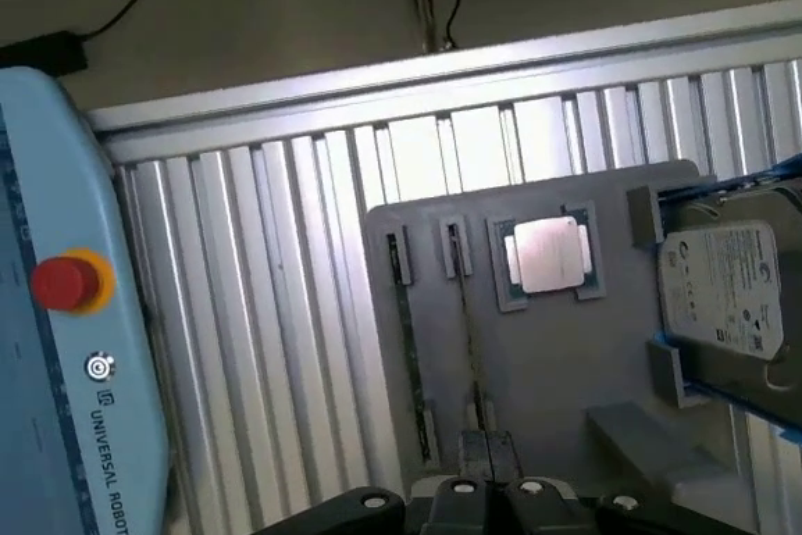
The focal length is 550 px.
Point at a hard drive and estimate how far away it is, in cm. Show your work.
Pixel: (770, 320)
Endpoints: (763, 180), (780, 423)
Apparent span = √((780 − 763)² + (423 − 180)²) = 244 px
True span ≈ 10.3 cm
Depth = focal length × true span ÷ apparent span = 550 × 10.3 ÷ 244 = 23.2 cm
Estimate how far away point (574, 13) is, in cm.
115.1
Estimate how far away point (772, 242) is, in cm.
21.7
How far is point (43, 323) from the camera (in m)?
0.310
